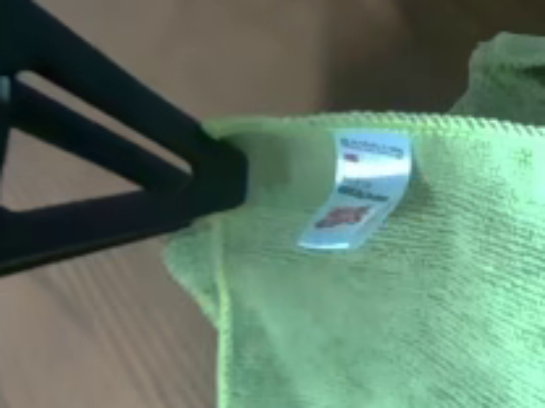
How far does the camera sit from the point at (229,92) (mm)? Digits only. 370
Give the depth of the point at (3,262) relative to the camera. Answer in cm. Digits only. 19.5
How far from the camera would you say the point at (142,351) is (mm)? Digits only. 370
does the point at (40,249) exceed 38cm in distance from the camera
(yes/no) No
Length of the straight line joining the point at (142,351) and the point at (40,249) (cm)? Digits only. 17.9
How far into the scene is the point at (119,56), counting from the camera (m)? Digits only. 0.435
